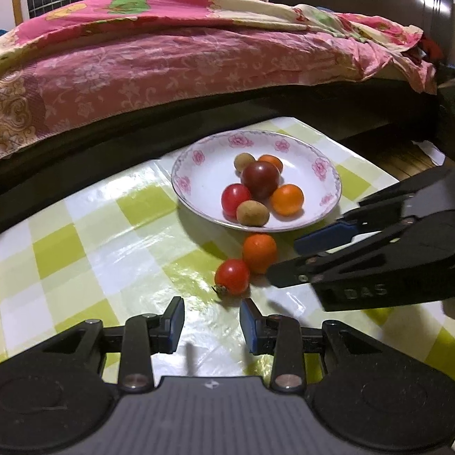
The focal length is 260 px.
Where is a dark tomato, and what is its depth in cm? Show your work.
Location: (260, 176)
Opposite edges: (248, 166), (274, 192)
Apparent size = sqrt((274 - 248)**2 + (192 - 166)**2) = 37 px
Real size ~ 3.8 cm
Distance from the camera = focal length * real size / apparent size = 260 * 3.8 / 37 = 26.7 cm
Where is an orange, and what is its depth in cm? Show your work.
Location: (259, 252)
Opposite edges: (259, 234), (259, 274)
Apparent size = 274 - 234 = 40 px
Real size ~ 3.4 cm
Distance from the camera = focal length * real size / apparent size = 260 * 3.4 / 40 = 22.1 cm
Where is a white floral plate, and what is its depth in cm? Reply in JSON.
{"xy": [209, 164], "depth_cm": 31.3}
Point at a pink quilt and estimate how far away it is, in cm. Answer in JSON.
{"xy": [157, 66], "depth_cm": 27.5}
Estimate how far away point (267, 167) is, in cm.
25.6
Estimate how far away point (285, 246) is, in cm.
24.4
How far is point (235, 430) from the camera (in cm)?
4.2
